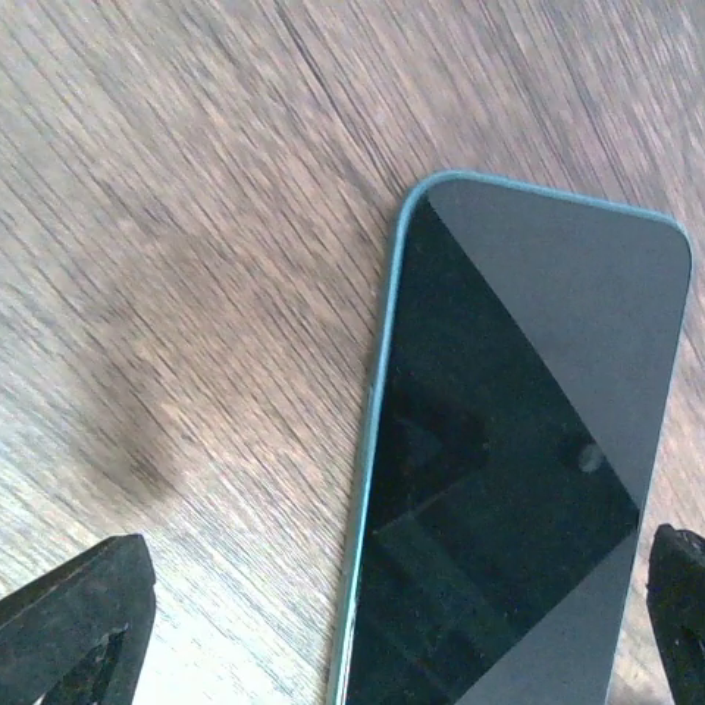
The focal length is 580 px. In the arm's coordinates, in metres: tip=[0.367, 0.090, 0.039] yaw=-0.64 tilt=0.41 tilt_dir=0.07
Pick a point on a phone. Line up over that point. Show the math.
Phone: at (535, 300)
Where the gripper would land: (364, 510)
Gap right in the picture: about 0.037 m
Gap up in the picture: about 0.041 m
Picture right, in the arm's axes = (cos(yaw), sin(yaw)) = (cos(-0.64), sin(-0.64)) = (0.802, -0.597)
Picture up, in the arm's axes = (-sin(yaw), cos(yaw)) = (0.597, 0.802)
Move = gap right * picture right + gap up * picture up = 0.037 * (0.802, -0.597) + 0.041 * (0.597, 0.802) = (0.054, 0.011) m
New position = tip + move = (0.367, 0.090) + (0.054, 0.011) = (0.421, 0.101) m
Length of the move = sqrt(0.054^2 + 0.011^2) = 0.055 m
Lined up to begin with (within 0.02 m)? 0.055 >= 0.02, so no
